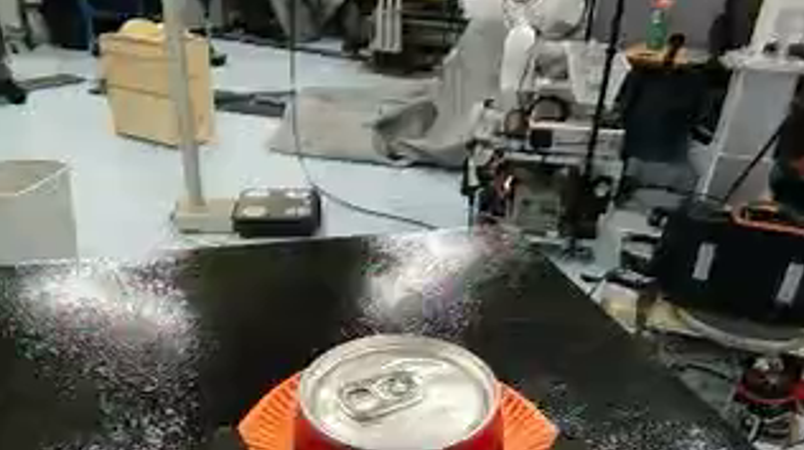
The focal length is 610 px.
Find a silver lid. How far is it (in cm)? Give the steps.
Location: (395, 397)
Opposite edges: (298, 397), (497, 397)
Size in the image = 497 - 298 = 199 px
True size ≈ 5.4 cm
Depth = focal length × true size / size in the image = 610 × 5.4 / 199 = 16.6 cm
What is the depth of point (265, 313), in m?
0.414
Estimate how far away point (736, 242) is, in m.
1.202
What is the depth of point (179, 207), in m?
2.497
